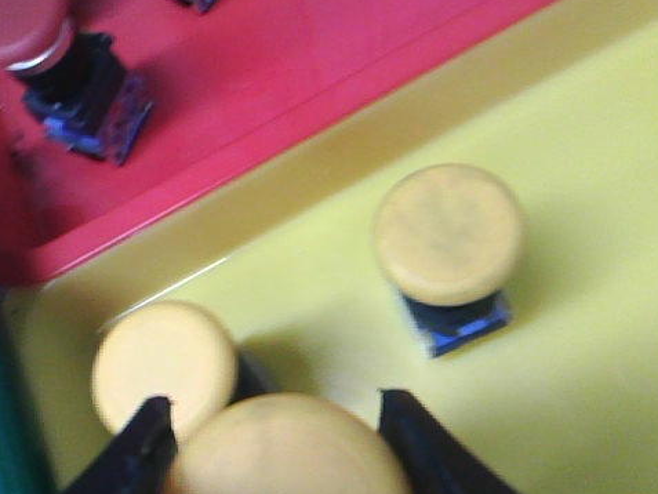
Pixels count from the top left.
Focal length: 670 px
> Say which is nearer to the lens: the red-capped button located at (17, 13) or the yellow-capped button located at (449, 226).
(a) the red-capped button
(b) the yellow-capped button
(b)
